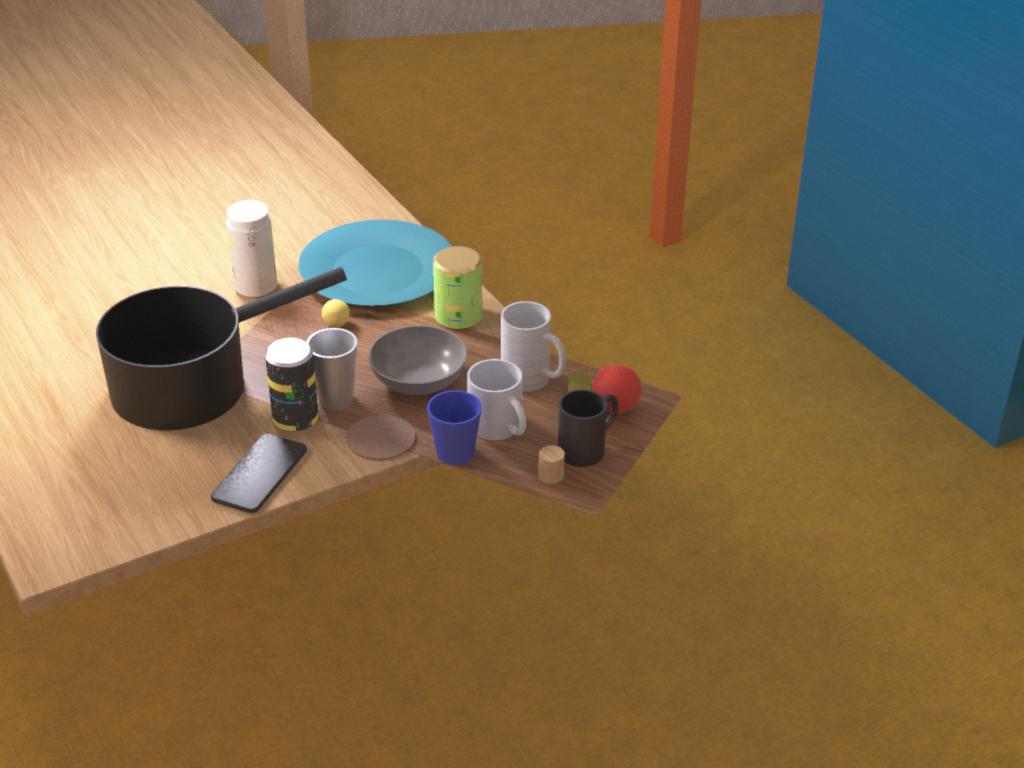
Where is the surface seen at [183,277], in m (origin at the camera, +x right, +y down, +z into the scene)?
(-0.531, -0.172, 2.539)

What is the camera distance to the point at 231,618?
9.659 ft

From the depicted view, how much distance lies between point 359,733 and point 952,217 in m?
1.595

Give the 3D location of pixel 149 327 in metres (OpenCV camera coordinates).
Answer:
(-0.540, -0.084, 2.337)

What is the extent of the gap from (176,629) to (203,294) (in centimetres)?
86.5

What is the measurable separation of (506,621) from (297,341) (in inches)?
37.33

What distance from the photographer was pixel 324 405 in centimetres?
226.6

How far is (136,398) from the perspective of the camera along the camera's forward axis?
2199 mm

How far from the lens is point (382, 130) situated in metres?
4.455

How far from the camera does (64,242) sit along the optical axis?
103.15 inches

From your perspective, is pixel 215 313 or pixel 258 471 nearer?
pixel 258 471

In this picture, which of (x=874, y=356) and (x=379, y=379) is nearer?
(x=379, y=379)

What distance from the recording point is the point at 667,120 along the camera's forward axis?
3.769 meters

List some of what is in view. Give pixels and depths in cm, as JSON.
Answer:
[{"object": "phone", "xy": [258, 473], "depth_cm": 214.3}, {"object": "cup", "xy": [454, 425], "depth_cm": 211.4}]

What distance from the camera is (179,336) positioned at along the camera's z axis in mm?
2363

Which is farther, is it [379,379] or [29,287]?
[29,287]

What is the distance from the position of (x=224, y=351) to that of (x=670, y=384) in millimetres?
1523

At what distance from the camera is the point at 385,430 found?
222.4 centimetres
